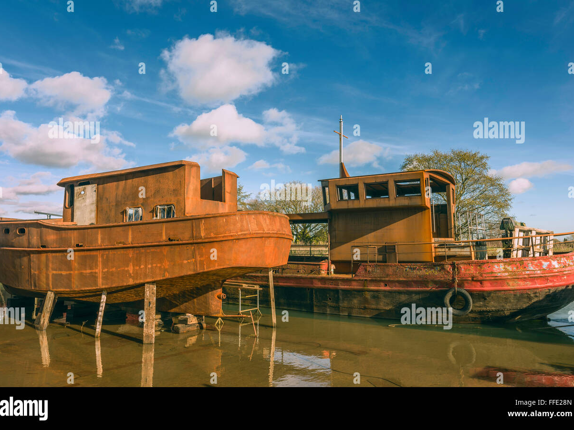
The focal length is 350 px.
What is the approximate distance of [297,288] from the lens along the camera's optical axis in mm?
15877

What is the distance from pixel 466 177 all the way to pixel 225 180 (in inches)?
885

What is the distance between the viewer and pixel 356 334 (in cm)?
1186

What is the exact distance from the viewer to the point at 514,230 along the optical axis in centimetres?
1356

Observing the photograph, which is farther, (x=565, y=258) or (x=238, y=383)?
(x=565, y=258)

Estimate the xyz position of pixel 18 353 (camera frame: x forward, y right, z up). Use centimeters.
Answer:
(964, -750, -388)

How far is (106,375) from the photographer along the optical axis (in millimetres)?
7880

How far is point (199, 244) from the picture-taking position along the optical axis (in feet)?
32.7

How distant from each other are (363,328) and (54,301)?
432 inches

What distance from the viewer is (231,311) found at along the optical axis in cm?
1687

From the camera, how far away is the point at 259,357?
9341 millimetres

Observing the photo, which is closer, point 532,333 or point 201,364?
point 201,364

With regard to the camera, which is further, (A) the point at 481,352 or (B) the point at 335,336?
(B) the point at 335,336

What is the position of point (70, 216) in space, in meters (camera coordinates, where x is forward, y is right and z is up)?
(12.98, -8.14, -0.06)

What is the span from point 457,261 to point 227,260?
8.52 meters

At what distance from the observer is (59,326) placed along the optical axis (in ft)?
42.9

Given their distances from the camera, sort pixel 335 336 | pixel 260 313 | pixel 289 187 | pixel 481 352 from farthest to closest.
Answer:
pixel 289 187, pixel 260 313, pixel 335 336, pixel 481 352

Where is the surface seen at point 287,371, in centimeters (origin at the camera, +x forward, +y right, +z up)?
(828, 0, -374)

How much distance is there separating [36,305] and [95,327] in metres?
3.22

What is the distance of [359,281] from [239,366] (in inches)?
287

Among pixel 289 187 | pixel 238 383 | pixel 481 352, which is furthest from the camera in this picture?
pixel 289 187

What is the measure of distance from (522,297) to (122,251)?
13489 mm

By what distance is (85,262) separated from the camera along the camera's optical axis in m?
11.1
